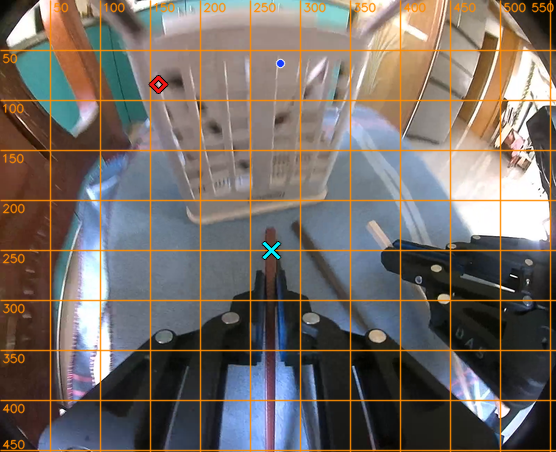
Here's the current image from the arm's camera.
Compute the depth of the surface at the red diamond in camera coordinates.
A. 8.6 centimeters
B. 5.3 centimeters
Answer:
A. 8.6 centimeters
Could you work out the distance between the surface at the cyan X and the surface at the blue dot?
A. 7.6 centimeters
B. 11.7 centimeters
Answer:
B. 11.7 centimeters
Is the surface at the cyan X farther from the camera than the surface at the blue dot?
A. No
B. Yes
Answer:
B. Yes
